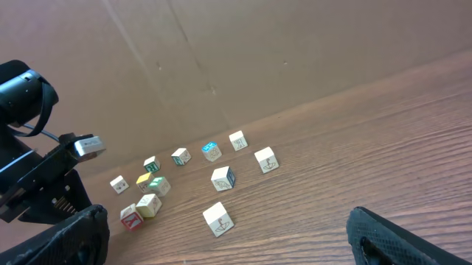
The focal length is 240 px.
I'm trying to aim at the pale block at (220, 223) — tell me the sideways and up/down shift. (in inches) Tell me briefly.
Move 0.8 in left and 7.2 in down to align with the pale block at (220, 223).
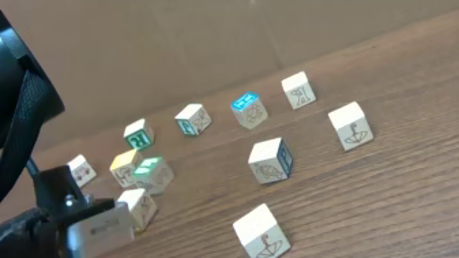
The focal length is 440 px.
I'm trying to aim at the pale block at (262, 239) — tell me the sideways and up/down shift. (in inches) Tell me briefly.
Move 0.9 in left and 7.1 in down to align with the pale block at (262, 239).
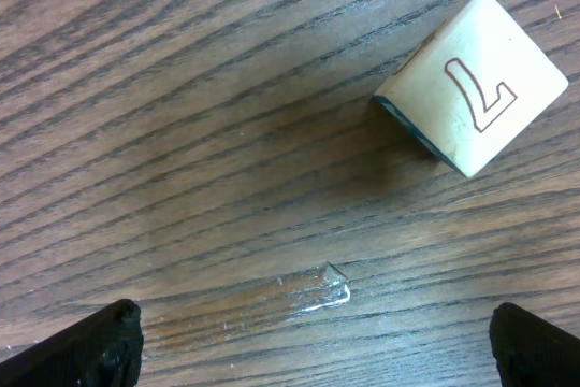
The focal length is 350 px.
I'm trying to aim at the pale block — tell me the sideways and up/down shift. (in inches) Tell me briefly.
Move 1.3 in right and 2.4 in up to align with the pale block.
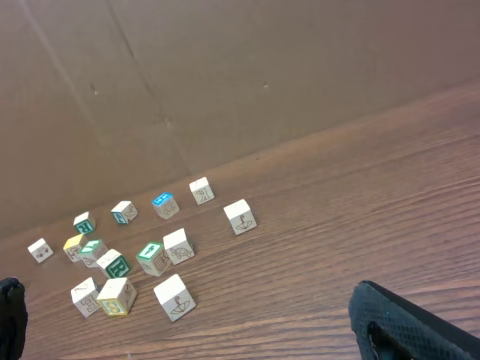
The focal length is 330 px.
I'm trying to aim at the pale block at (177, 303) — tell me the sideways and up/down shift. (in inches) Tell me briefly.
Move 0.8 in left and 7.2 in down to align with the pale block at (177, 303).
